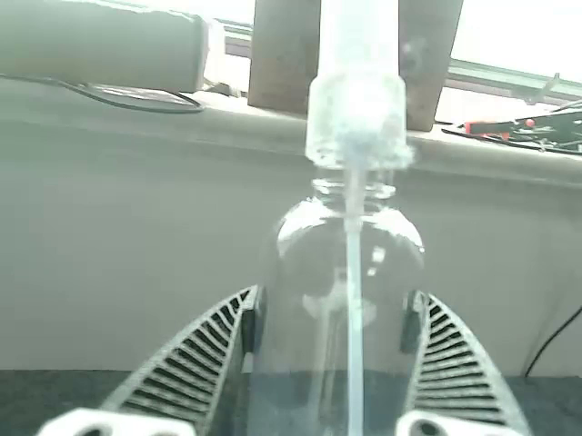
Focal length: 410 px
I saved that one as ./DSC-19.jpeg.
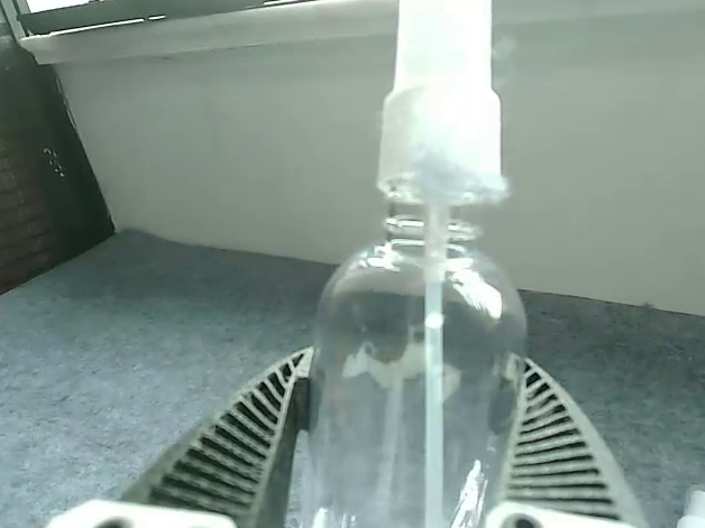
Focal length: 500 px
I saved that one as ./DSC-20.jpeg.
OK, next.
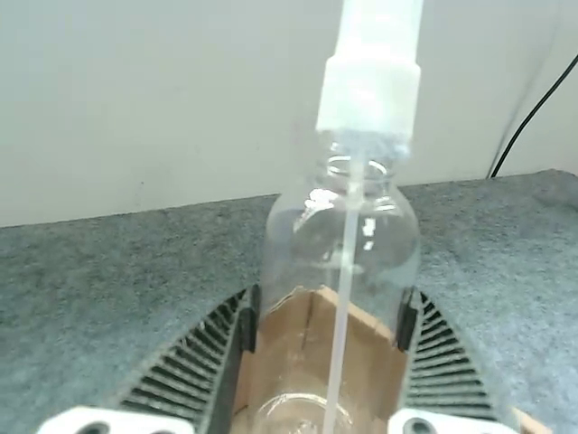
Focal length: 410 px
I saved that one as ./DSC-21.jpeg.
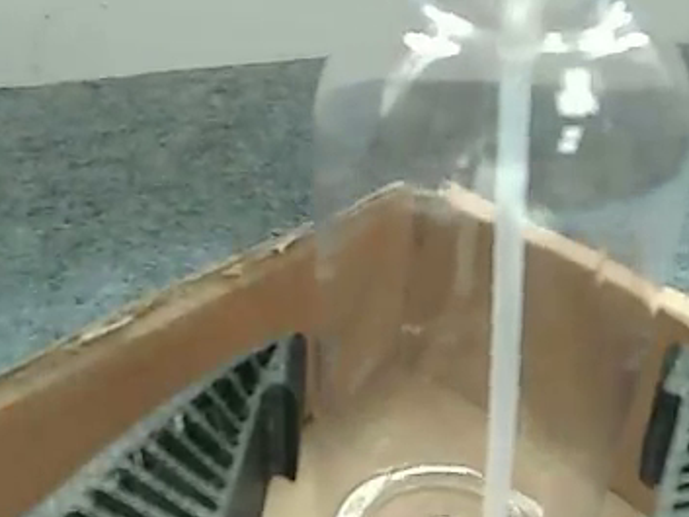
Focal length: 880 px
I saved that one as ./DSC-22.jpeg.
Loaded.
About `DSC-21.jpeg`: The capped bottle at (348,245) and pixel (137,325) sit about 15 cm from each other.
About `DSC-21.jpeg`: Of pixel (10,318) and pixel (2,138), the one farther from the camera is pixel (2,138).
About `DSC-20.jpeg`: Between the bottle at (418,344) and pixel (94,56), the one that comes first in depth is the bottle at (418,344).
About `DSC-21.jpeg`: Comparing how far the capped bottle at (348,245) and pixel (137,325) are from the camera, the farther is pixel (137,325).
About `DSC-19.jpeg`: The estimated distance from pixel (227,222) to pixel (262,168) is 6 cm.
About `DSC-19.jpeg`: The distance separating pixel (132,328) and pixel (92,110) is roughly 21 cm.
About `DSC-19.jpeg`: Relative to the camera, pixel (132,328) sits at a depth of 41 cm.
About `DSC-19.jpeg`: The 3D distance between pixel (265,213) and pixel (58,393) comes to 25 cm.
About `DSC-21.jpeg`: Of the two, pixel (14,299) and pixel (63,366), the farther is pixel (14,299).
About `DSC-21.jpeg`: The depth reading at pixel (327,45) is 29 cm.
